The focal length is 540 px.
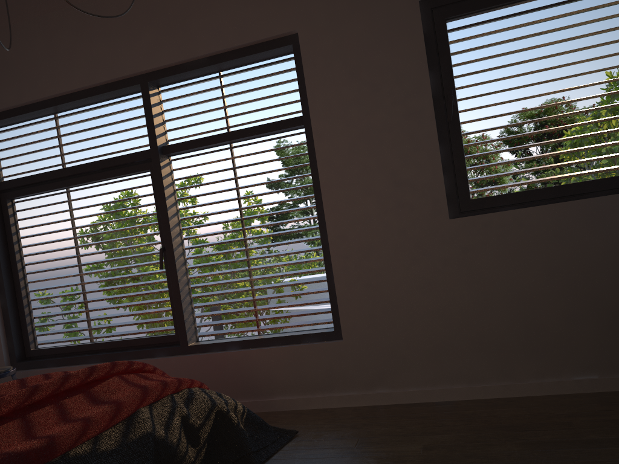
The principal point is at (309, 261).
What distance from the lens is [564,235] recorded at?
9.68ft

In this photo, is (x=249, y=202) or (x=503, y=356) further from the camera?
(x=249, y=202)

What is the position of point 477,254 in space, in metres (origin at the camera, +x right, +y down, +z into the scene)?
(0.97, -0.04, 3.08)

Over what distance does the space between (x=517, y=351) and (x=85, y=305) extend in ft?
9.98

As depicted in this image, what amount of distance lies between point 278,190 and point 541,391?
2.01 meters

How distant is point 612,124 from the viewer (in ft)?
9.58

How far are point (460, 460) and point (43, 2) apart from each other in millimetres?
3796

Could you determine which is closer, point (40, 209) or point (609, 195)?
point (609, 195)

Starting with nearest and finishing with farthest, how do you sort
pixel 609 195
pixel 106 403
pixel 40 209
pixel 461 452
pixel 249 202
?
pixel 106 403
pixel 461 452
pixel 609 195
pixel 249 202
pixel 40 209

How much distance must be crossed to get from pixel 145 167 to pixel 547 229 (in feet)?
8.69

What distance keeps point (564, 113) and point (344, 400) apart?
2105mm

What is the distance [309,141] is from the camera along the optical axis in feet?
11.0

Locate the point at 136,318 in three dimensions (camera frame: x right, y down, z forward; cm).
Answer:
(-127, 42, 392)

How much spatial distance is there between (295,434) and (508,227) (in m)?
1.66

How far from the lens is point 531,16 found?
9.81 feet

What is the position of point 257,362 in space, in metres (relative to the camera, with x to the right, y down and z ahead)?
(-0.34, 0.66, 3.50)

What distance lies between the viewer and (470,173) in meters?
3.13

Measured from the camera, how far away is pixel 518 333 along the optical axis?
3048mm

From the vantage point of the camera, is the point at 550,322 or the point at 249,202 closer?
the point at 550,322

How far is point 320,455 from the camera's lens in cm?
263

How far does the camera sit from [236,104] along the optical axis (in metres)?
3.61

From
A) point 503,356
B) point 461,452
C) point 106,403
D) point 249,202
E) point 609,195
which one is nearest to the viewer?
point 106,403

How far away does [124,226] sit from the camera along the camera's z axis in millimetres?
3902
